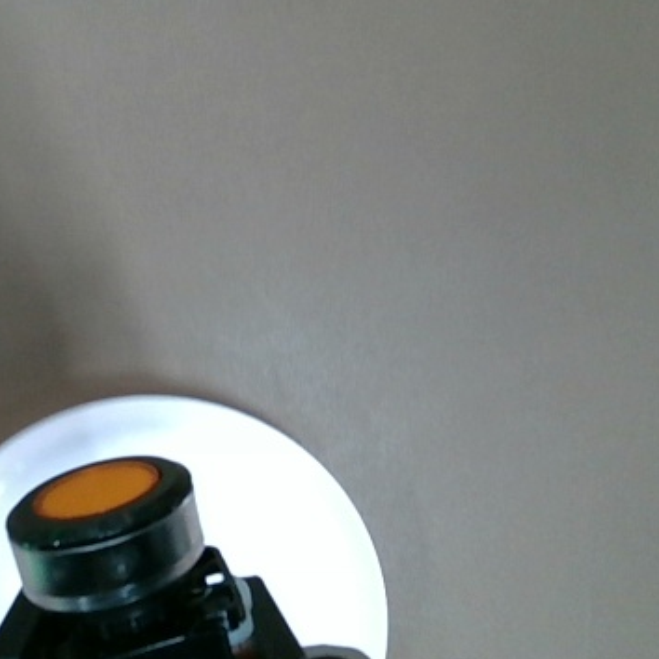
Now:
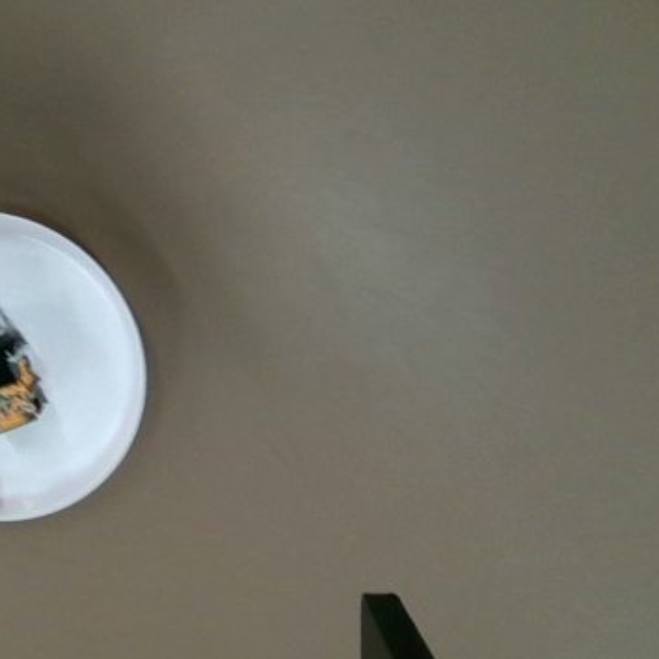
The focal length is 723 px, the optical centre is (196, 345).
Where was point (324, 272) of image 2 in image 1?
[614, 582]
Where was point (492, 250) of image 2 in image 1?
out of view
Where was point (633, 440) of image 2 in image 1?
out of view
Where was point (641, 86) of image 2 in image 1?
out of view
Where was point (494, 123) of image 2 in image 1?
out of view
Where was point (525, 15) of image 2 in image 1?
out of view
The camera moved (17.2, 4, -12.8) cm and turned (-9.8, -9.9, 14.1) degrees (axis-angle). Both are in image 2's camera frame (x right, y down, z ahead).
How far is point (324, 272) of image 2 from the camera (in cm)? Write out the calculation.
Same point in image 1: (614, 582)
Lens distortion: small
Without the rotation = (614, 582) rotated by (9.8, 9.9, -14.1) degrees = (820, 340)
Disparity in x = 820 − 324 = 496 px
Pixels from centre = 820 − 196 = 624 px
Depth = (focal length × move right − pixels from centre × move ahead) / disparity = (723 × 17.2 − 624 × (-12.8)) / 496 = (12435.6 − (-7987.2)) / 496 = 20422.8 / 496 = 41.2 cm
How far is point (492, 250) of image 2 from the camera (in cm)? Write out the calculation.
Same point in image 1: out of view, so can't triangulate
Depth by eye ≈ 39.8 cm
